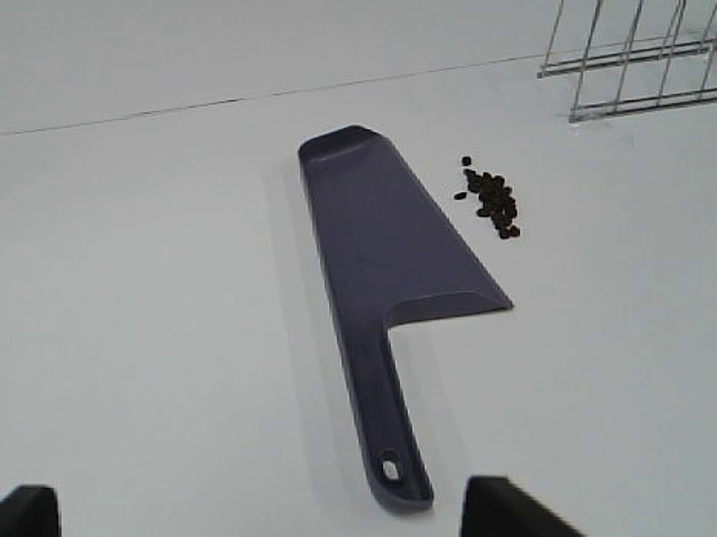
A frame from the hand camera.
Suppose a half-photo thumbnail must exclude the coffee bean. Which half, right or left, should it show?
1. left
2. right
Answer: 1.
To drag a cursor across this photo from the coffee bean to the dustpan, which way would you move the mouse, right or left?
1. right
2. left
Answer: 2.
